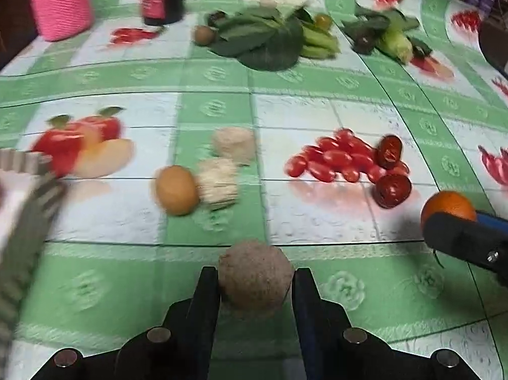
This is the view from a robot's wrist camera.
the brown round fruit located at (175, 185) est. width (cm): 2.3
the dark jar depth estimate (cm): 30.7
